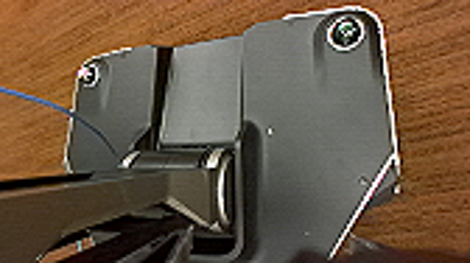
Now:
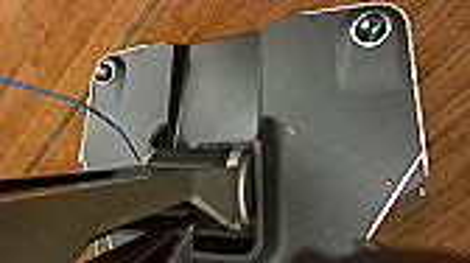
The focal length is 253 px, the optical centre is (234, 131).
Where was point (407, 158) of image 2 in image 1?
[379, 158]
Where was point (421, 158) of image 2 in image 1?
[392, 158]
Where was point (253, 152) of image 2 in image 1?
[233, 153]
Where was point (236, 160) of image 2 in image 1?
[216, 161]
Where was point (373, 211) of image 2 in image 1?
[348, 210]
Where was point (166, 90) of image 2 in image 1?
[149, 93]
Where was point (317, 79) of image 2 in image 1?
[295, 82]
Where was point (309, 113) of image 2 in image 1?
[287, 115]
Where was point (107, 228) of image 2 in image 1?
[72, 229]
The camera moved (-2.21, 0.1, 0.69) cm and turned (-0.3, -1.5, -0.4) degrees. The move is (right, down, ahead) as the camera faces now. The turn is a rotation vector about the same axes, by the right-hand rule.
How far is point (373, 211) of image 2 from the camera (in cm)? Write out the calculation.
In image 1: (348, 210)
Lens distortion: small
With the camera's turn undone = (348, 210) rotated by (0.3, 1.5, 0.4) degrees = (355, 210)
Shift in x = 355 − 373 = -18 px
Pixels from centre = 355 − 234 = 121 px
Depth = (focal length × move right − pixels from centre × move ahead) ÷ shift = (253 × (-2.21) − 121 × 0.69) ÷ (-18) = (-559.13 − 83.49) ÷ (-18) = -642.62 ÷ (-18) = 35.7 cm
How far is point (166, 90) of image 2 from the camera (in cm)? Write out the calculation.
In image 1: (149, 93)
Lens distortion: small
With the camera's turn undone = (149, 93) rotated by (0.3, 1.5, 0.4) degrees = (157, 91)
Shift in x = 157 − 166 = -9 px, too small to triangulate
Estimated depth ≈ 51.9 cm
